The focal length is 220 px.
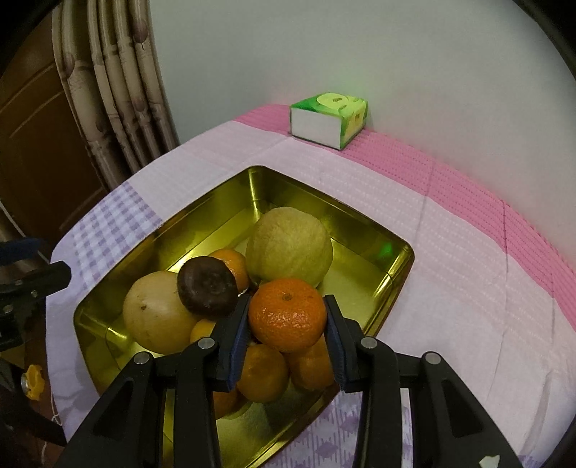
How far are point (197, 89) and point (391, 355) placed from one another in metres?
0.865

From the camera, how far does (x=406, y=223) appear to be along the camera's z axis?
22.6 centimetres

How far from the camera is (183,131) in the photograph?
0.844 meters

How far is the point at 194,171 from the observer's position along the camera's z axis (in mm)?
294

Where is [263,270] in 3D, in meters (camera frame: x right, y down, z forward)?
(-0.015, 0.017, 0.144)

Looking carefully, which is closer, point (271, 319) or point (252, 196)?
point (271, 319)

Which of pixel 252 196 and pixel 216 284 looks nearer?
pixel 216 284

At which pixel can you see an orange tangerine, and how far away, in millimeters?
[287, 314], 90 millimeters

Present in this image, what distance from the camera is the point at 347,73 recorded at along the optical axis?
1.042ft

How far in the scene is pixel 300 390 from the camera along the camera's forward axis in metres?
0.133

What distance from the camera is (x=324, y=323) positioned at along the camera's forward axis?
0.309ft

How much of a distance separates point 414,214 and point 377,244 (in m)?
0.107

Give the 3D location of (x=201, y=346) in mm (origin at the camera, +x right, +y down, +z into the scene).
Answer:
(-31, 38, 72)

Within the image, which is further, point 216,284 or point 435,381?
point 216,284

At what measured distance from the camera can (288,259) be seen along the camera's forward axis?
13.9cm

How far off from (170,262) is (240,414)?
0.148m

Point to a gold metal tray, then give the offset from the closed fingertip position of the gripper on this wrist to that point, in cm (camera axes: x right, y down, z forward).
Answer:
(364, 223), offset (6.1, -5.4, 4.1)

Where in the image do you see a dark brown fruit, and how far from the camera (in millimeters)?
(207, 286), 125 millimeters

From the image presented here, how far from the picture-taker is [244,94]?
1.649 ft

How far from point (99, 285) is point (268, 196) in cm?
19.0
